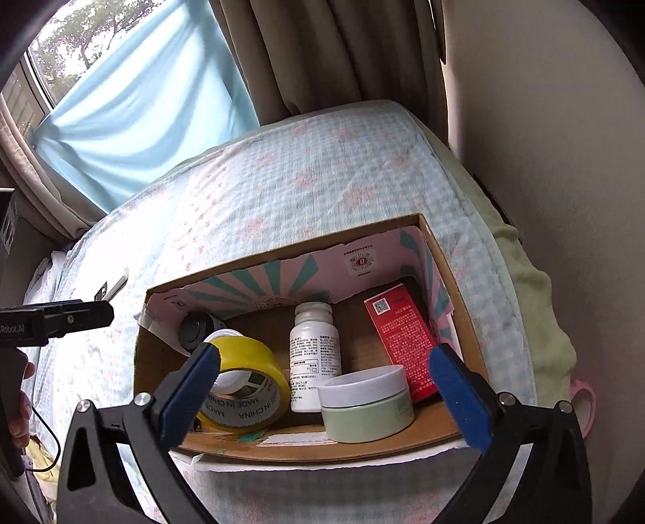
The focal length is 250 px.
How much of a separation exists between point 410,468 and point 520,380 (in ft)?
0.454

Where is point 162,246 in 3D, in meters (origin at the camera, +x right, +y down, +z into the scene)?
(-0.347, -0.063, 0.452)

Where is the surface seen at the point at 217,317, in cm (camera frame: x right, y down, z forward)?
(-13.4, 5.3, 29.4)

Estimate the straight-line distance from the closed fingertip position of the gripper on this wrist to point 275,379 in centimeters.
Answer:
9.9

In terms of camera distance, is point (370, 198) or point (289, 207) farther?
point (289, 207)

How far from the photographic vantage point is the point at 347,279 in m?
0.246

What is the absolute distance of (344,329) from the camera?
0.258 m

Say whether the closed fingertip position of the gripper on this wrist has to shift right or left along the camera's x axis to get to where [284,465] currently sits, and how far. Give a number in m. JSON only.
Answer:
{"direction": "left", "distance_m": 0.027}

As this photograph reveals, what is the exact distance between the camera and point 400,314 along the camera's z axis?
0.691 ft

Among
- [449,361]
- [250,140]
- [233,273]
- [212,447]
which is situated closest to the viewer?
[449,361]

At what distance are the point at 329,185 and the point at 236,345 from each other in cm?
29.0

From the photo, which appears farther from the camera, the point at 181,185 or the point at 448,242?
the point at 181,185

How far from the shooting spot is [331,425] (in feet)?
0.494

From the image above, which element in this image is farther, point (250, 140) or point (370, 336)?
point (250, 140)

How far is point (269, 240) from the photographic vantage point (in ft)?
1.177

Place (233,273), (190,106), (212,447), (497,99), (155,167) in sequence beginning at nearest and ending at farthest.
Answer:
(212,447) < (233,273) < (497,99) < (190,106) < (155,167)

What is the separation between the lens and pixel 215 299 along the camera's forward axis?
263mm

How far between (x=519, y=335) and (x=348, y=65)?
0.732 metres

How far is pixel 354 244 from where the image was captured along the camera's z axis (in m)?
0.208

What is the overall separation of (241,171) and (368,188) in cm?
30.1

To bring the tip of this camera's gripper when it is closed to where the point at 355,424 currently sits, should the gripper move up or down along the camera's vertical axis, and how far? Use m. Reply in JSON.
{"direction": "down", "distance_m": 0.061}

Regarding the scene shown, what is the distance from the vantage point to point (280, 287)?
252mm

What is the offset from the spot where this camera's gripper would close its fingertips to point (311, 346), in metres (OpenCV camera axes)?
(-0.011, 0.027, 0.088)

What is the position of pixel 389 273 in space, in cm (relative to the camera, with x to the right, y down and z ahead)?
(6.8, -0.3, 24.9)

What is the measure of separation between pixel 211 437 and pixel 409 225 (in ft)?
0.875

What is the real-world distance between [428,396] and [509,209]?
49.9 cm

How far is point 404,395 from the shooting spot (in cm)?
15.1
